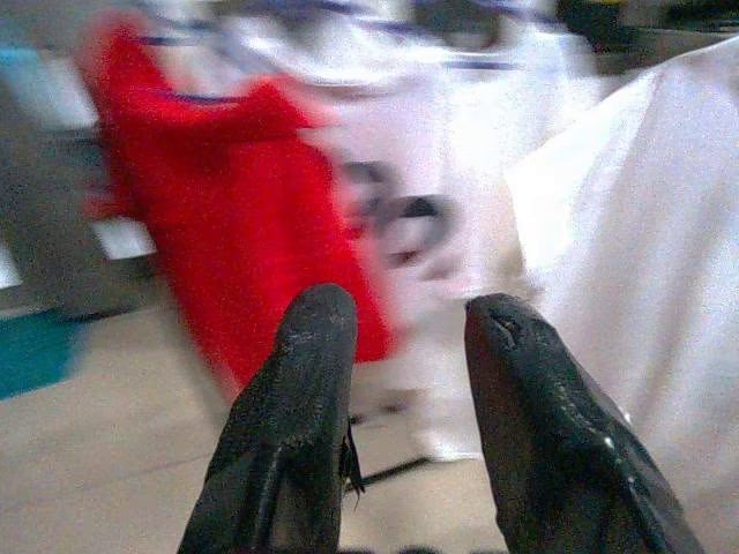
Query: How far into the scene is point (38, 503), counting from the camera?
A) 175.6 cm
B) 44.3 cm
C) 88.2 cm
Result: C) 88.2 cm
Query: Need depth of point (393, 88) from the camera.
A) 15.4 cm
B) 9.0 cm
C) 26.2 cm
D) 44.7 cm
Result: D) 44.7 cm
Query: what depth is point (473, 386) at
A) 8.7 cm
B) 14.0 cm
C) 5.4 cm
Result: A) 8.7 cm
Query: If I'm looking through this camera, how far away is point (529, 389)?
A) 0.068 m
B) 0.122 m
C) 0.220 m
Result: A) 0.068 m
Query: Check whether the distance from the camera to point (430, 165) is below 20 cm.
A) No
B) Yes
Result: A) No
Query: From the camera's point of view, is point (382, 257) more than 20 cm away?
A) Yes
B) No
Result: A) Yes
